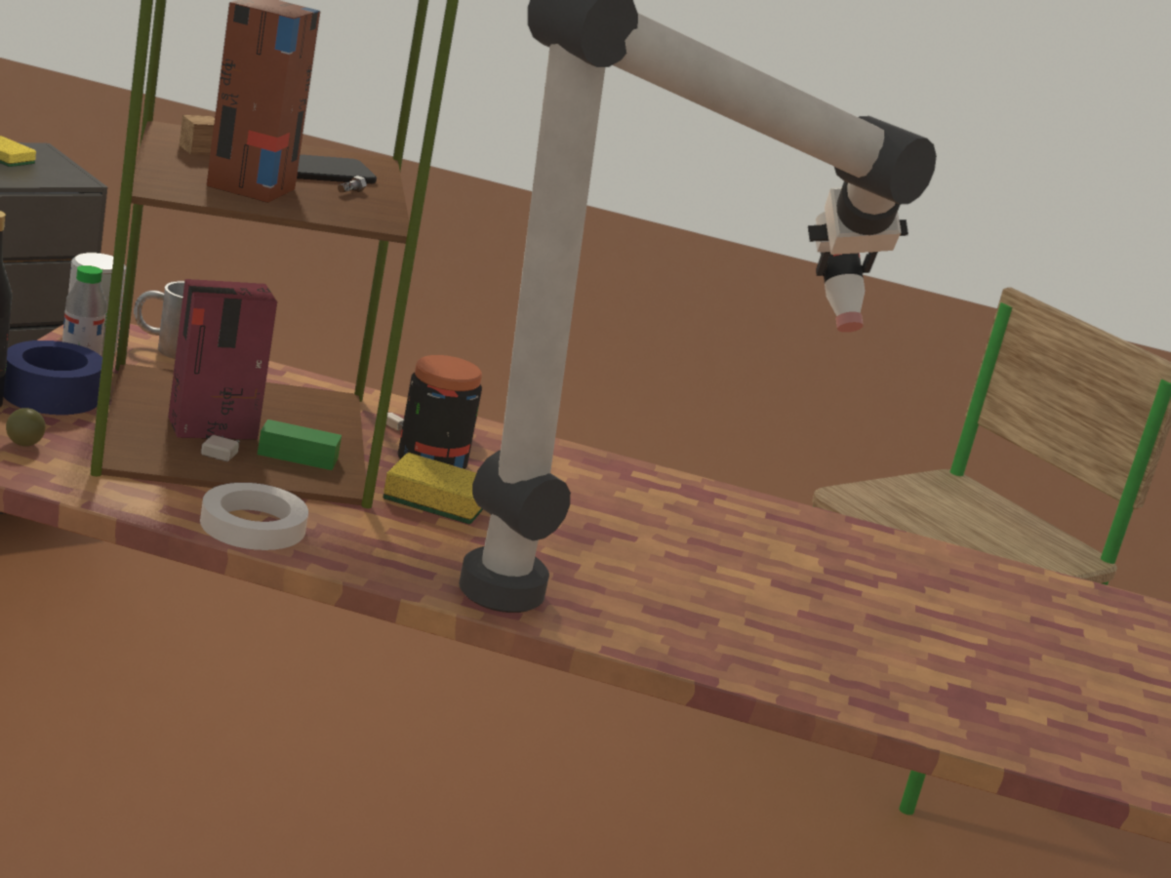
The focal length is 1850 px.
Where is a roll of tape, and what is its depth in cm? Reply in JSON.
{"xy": [53, 377], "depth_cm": 215.2}
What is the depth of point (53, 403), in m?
2.17
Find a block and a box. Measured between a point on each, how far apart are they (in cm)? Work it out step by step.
Block: pixel (299, 444), depth ≈ 215.4 cm
Box: pixel (222, 359), depth ≈ 214.0 cm
Offset in the image plane ≈ 13.1 cm
Depth offset = 215.4 − 214.0 = 1.4 cm
Straight-line distance = √(offset in the image plane² + depth offset²) = √(13.1² + 1.4²) = 13.2 cm
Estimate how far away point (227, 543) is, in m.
1.96
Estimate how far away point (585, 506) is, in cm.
223.2
